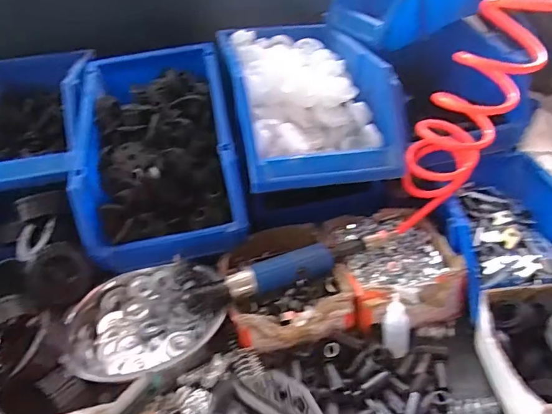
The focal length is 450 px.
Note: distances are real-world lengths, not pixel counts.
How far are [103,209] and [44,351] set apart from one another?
0.573 feet

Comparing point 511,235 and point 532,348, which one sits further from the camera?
point 511,235

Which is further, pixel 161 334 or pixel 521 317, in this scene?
pixel 161 334

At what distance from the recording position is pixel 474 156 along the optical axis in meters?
0.555

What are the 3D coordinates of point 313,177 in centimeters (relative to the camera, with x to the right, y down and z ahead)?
(4.7, -3.7, 56.2)

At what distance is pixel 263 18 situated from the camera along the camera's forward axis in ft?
5.495

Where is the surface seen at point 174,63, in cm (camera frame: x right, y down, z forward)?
(-16.6, -23.5, 74.0)

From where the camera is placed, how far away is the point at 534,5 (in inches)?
18.39

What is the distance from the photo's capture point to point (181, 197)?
62.1 cm

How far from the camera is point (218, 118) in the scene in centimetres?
60.1

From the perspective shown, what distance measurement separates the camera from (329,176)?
1.863ft

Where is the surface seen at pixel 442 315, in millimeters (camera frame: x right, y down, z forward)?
(195, 127, 528)

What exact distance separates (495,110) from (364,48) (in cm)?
22.2

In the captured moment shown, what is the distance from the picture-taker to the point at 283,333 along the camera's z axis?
486 millimetres

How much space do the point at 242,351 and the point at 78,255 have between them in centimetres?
23.0

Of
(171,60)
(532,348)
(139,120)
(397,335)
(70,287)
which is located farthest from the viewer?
(171,60)

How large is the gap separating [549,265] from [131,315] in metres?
0.508

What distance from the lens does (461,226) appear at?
0.519m

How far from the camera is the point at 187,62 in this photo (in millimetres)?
740

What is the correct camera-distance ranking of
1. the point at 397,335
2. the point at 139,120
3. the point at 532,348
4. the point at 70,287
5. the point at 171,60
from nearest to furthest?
the point at 532,348 < the point at 397,335 < the point at 70,287 < the point at 139,120 < the point at 171,60

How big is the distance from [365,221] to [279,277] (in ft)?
0.579

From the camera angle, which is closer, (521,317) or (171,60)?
(521,317)

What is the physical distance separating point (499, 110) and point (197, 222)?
393 mm
